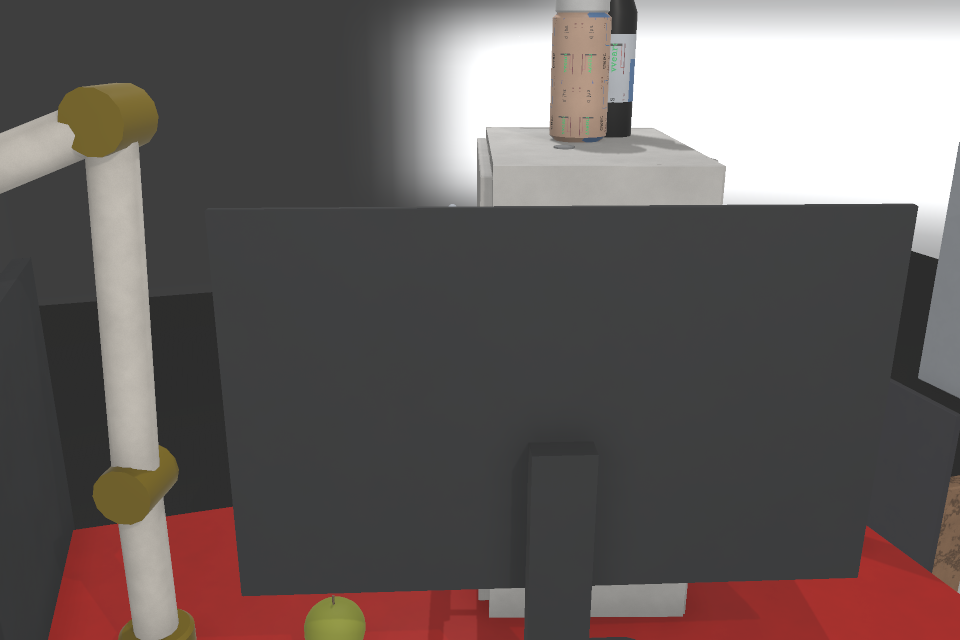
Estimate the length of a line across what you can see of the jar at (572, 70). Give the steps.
Real size ≈ 6.2 cm
Opposite edges: (551, 70), (608, 72)
Apparent size = √((608 - 551)² + (72 - 70)²) = 57 px
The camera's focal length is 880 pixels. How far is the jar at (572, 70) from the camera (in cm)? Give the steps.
Depth = focal length · real size / apparent size = 880 · 6.2 / 57 = 95.7 cm
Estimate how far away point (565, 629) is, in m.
0.771
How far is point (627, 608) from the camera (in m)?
0.957
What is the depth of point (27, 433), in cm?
91.7
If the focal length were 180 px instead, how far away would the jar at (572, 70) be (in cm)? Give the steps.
Depth = focal length · real size / apparent size = 180 · 6.2 / 57 = 19.6 cm
